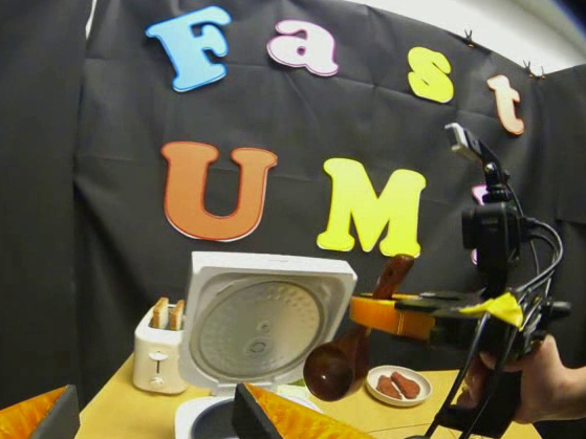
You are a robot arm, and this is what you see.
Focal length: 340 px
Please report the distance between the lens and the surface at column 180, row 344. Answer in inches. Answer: 14.1
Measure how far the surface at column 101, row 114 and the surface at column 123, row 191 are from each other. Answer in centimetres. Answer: 25.4
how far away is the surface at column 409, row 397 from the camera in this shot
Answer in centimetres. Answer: 66.5
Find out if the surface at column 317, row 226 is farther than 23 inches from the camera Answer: yes
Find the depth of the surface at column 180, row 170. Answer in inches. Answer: 32.8
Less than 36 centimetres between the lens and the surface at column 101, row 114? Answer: no
